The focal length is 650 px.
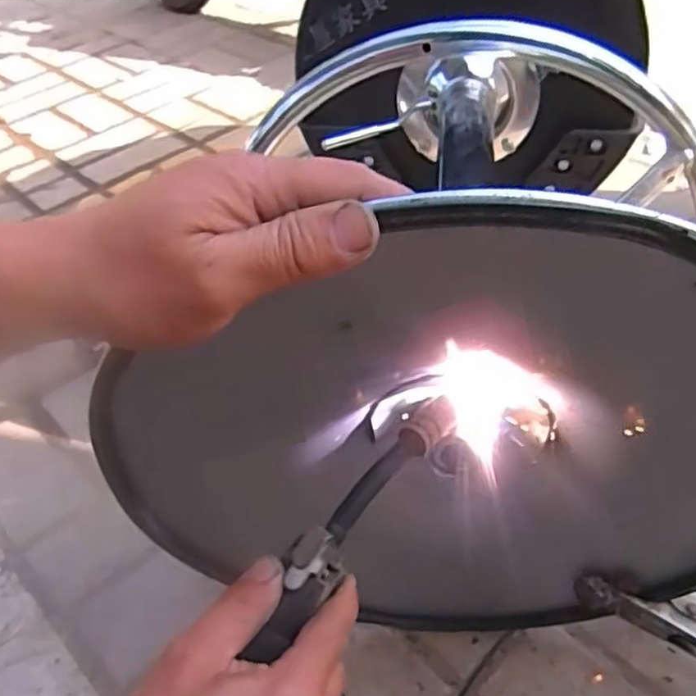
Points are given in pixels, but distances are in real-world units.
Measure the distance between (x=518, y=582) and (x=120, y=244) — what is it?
41.7 centimetres

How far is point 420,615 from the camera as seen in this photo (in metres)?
0.515

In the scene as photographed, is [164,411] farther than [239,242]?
Yes

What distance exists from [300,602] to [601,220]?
207mm

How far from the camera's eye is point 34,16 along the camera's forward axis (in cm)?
184.5

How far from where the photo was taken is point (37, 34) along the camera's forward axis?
169.8cm

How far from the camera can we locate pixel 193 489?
1.253 feet

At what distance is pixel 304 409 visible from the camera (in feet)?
1.232

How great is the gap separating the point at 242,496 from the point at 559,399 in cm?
19.5

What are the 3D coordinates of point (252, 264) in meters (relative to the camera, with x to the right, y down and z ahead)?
(-0.030, -0.025, 0.218)

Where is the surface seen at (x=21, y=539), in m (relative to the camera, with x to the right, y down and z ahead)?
(-0.320, 0.193, 0.646)

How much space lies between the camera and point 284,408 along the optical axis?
37.3 cm

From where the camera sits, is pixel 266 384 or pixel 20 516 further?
pixel 20 516

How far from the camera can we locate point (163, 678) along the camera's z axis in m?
0.250

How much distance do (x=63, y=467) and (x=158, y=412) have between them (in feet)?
1.348

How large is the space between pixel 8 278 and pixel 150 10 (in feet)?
5.754

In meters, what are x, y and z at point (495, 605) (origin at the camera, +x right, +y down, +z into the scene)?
(0.120, 0.212, 0.504)

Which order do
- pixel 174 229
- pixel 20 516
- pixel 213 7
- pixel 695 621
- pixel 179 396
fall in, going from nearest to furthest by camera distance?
pixel 174 229 < pixel 179 396 < pixel 695 621 < pixel 20 516 < pixel 213 7

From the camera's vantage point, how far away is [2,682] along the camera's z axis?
1.767 ft

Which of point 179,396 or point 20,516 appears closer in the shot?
point 179,396

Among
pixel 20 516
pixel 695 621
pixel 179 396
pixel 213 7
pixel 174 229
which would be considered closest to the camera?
pixel 174 229

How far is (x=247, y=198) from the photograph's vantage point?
22.6 centimetres

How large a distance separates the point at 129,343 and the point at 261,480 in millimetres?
174
